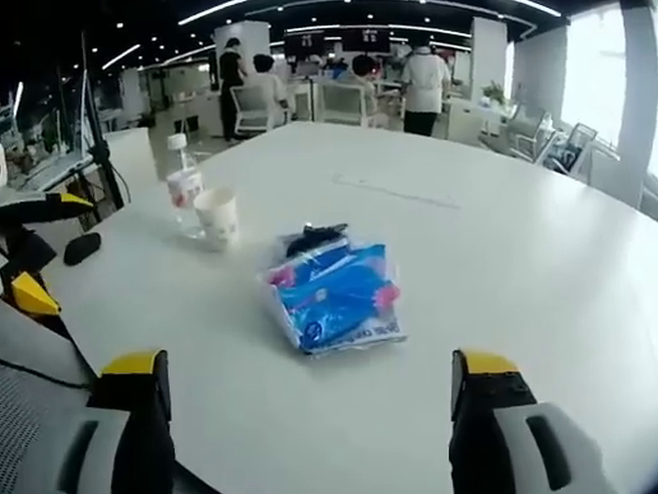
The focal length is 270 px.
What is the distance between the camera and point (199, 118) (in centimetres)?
405.8

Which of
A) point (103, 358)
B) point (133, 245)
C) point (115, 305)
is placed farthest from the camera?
point (133, 245)

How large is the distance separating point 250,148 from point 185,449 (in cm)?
84.8

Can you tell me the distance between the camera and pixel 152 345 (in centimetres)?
25.4

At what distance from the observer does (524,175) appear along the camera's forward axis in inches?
27.71

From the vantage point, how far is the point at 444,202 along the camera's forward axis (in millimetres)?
529

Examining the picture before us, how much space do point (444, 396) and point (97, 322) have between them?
43.9 centimetres

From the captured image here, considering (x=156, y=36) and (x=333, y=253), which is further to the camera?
(x=156, y=36)

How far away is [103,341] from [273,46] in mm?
6314

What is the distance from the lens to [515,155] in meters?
1.760

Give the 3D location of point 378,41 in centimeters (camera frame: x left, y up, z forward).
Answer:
(-60.7, 232.1, 238.2)

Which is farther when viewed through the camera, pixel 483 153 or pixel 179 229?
pixel 483 153

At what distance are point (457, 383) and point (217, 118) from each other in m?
4.822

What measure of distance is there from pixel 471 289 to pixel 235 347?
0.308 meters

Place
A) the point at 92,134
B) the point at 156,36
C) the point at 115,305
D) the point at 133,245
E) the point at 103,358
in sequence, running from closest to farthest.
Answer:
the point at 103,358 < the point at 115,305 < the point at 133,245 < the point at 92,134 < the point at 156,36

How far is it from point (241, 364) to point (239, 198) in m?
0.383

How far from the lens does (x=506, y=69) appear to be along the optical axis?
3456mm

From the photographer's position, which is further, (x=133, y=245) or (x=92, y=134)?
(x=92, y=134)

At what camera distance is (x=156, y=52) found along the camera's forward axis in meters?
3.893

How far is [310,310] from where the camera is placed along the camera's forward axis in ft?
0.860

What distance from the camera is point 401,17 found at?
3.901 meters

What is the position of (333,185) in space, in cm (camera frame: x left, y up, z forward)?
(-1.1, 13.5, 58.3)

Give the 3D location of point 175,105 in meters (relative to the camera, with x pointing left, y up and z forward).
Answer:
(3.112, 2.902, 4.310)
